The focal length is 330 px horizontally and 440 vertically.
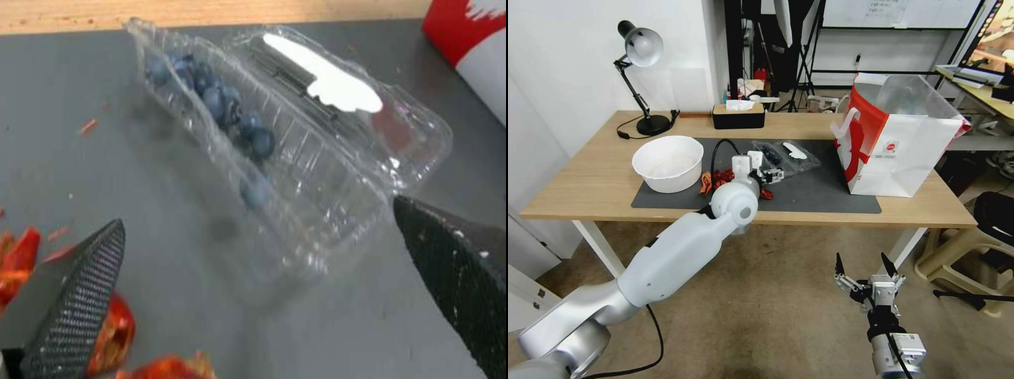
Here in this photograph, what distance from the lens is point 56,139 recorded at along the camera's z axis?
0.249 m

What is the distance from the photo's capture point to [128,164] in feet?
0.790

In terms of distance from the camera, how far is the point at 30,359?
63 mm

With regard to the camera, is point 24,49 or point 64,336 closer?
point 64,336

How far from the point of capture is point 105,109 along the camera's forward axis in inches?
10.76

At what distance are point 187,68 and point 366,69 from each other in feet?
0.623

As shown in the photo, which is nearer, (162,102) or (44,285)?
(44,285)

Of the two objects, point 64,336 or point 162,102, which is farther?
point 162,102

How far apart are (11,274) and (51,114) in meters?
0.142

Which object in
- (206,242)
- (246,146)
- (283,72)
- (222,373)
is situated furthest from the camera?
(283,72)

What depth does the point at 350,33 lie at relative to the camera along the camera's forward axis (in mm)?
381

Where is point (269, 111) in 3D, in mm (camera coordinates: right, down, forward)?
(13, -50, 279)

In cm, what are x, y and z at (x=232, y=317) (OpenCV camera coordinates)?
(-1.2, 5.5, 18.5)

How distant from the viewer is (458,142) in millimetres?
290

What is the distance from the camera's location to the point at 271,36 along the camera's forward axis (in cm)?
35.5

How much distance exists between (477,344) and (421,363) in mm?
109

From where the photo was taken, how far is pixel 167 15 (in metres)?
0.373

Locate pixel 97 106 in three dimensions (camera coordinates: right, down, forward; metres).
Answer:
(-0.137, -0.054, 0.274)

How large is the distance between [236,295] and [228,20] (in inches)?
10.64

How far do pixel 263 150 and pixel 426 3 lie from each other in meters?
0.350

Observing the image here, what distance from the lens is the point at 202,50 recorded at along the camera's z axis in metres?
0.301

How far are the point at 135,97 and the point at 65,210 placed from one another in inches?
4.16

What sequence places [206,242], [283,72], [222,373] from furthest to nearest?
[283,72]
[206,242]
[222,373]
